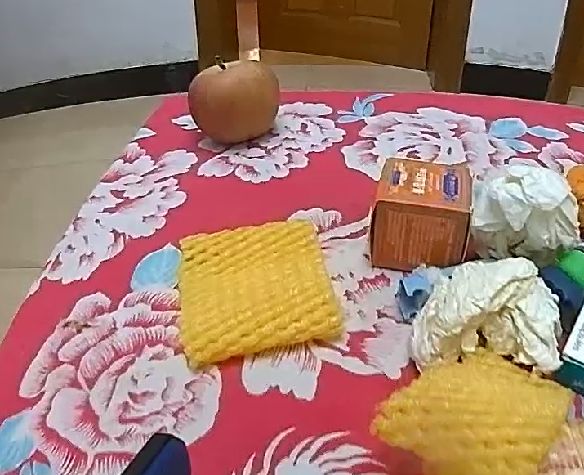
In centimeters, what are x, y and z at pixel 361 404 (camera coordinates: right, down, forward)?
(2.8, 7.0, 20.3)

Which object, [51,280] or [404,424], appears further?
[51,280]

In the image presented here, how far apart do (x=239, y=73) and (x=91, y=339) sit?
8.50 inches

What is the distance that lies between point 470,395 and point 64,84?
2159mm

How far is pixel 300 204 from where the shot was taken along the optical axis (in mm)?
319

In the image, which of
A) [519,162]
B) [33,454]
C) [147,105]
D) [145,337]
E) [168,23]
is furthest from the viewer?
[147,105]

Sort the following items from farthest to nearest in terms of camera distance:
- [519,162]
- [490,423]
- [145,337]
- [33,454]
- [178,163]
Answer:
[178,163]
[519,162]
[145,337]
[33,454]
[490,423]

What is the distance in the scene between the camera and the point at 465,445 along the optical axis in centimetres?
13.3

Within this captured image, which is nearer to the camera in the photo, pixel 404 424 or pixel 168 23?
pixel 404 424

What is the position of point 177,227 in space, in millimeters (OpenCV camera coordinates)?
(-72, -7, 312)

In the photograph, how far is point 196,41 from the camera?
1.780 m

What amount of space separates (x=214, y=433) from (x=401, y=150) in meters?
0.251

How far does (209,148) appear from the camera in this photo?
391 millimetres

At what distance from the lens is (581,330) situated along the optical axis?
19.7 centimetres

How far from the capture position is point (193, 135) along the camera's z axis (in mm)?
414

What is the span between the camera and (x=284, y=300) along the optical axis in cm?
23.3

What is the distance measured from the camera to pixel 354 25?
1.974 m

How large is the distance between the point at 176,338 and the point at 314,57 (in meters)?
2.063

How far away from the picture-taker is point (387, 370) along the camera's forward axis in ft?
0.708

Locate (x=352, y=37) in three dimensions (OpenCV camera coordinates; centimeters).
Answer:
(22.1, -85.0, 200.7)

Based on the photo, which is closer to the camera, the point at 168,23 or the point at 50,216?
the point at 50,216

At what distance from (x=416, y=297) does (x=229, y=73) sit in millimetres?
223

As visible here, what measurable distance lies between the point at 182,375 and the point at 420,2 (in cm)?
192.1
